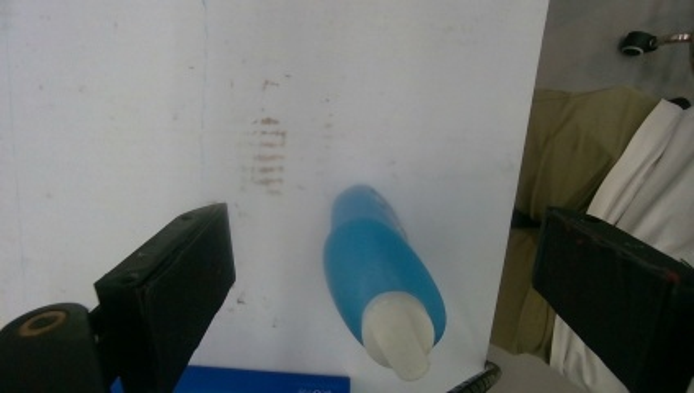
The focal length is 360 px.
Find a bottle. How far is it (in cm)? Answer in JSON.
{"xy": [383, 290], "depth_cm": 17.1}
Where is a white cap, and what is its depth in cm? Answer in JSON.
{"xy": [396, 321], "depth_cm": 15.3}
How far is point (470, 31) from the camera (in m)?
0.314
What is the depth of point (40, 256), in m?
0.353
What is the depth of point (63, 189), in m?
0.342
